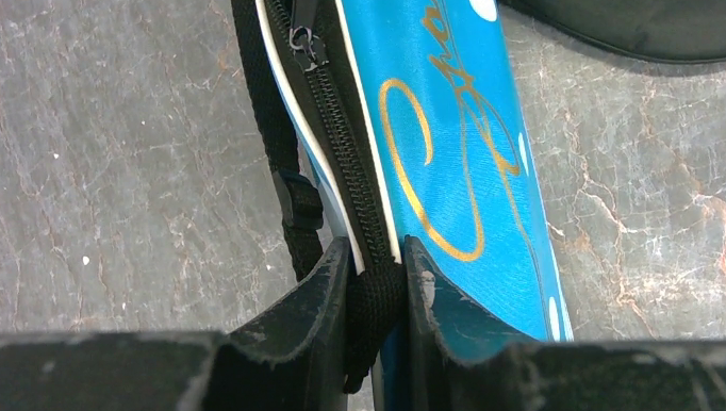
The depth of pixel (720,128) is 282 mm.
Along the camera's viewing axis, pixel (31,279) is 441 mm out.
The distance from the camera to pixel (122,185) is 407 mm.
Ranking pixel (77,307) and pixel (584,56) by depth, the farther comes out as pixel (77,307).
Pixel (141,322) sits 411 mm from the camera.
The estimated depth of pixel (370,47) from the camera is 154 mm.
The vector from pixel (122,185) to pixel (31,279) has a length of 135 mm.
